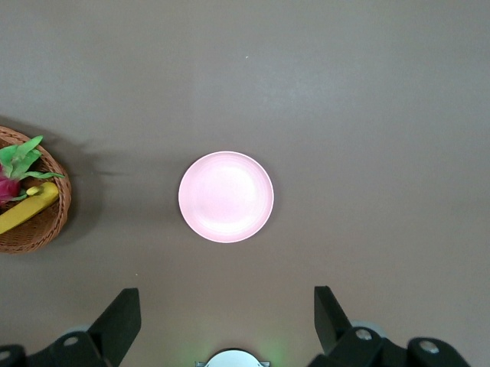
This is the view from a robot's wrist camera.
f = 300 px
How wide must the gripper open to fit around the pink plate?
roughly 0.198 metres
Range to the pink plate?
roughly 0.628 metres
